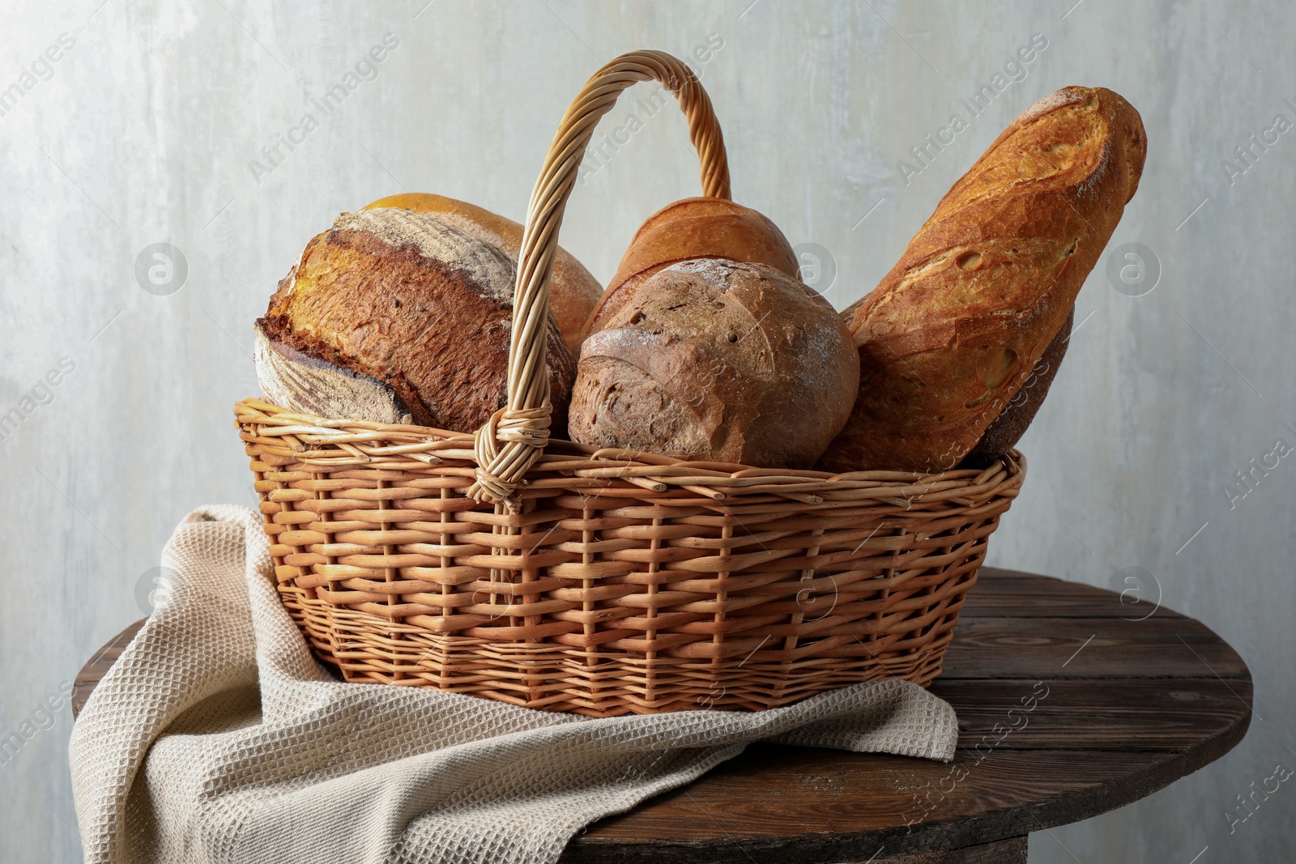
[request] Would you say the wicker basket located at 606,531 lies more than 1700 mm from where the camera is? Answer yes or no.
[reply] no
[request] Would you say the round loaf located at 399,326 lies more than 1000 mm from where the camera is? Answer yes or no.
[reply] no
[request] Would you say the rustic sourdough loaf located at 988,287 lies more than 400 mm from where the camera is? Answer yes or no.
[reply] yes
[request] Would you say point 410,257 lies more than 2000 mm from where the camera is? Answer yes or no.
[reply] no
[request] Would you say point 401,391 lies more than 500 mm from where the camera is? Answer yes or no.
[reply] yes
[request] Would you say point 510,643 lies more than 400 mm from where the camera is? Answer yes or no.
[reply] yes
